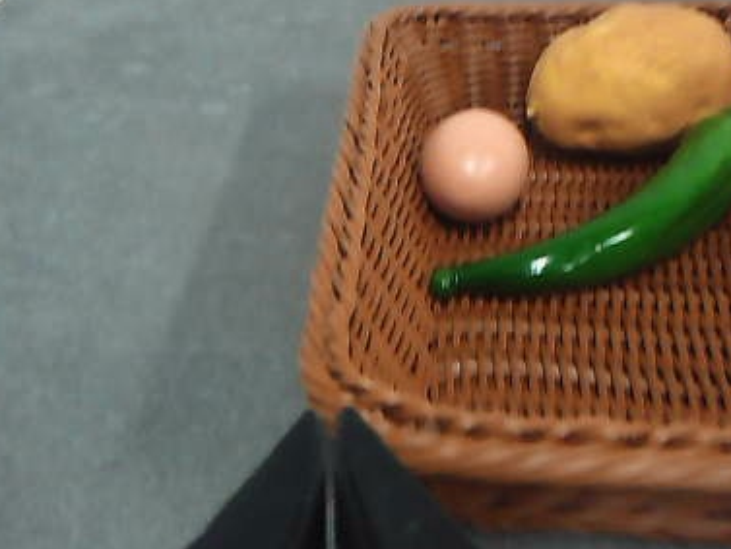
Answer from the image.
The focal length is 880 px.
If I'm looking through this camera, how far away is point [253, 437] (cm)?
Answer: 28.4
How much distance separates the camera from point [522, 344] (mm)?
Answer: 303
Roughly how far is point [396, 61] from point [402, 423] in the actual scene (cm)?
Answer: 23.9
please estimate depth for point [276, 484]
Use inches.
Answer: 3.9
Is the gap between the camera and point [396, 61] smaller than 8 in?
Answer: No
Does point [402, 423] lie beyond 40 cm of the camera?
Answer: No
